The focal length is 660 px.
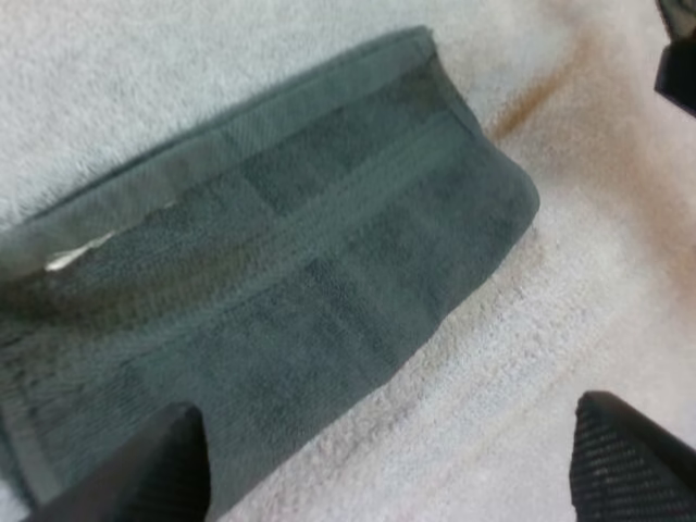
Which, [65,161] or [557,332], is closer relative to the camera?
[65,161]

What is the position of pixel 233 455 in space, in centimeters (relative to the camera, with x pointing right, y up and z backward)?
(-5.2, -7.3, -26.8)

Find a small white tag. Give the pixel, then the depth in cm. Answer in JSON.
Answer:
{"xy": [76, 255], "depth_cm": 24.2}

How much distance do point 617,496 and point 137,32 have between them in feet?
0.82

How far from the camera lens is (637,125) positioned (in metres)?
0.49

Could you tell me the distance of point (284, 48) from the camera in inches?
12.16

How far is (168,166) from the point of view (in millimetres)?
267

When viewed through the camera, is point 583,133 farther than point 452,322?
Yes

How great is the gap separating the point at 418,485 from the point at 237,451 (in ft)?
0.32

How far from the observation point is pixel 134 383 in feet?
0.81

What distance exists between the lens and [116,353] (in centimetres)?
24.6

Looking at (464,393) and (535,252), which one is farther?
(535,252)

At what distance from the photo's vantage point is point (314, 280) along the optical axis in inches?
11.90

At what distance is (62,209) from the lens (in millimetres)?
241

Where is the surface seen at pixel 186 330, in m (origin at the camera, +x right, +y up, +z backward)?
(-0.069, -0.023, -0.263)

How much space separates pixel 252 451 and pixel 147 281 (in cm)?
8.2

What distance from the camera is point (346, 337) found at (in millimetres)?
308

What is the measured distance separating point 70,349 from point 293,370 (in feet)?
0.30
